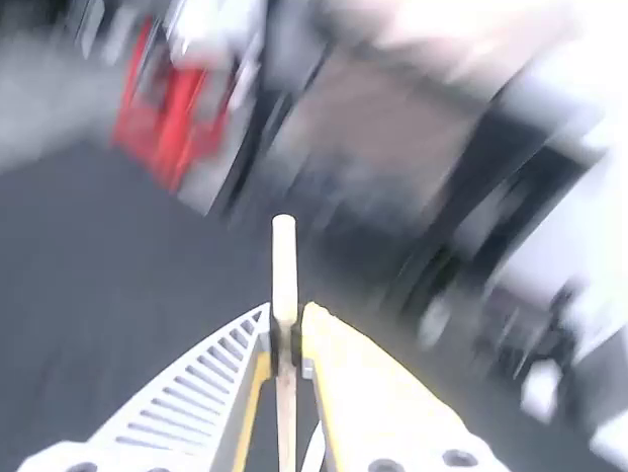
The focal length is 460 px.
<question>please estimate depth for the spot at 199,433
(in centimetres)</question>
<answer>8.1 centimetres.</answer>
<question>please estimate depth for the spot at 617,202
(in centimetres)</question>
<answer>157.3 centimetres.</answer>
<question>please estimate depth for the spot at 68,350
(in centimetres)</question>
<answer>40.3 centimetres.</answer>
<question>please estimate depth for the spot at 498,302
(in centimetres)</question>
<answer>188.7 centimetres.</answer>
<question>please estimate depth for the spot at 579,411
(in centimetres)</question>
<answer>130.3 centimetres.</answer>
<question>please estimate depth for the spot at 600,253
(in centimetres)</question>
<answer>164.4 centimetres.</answer>
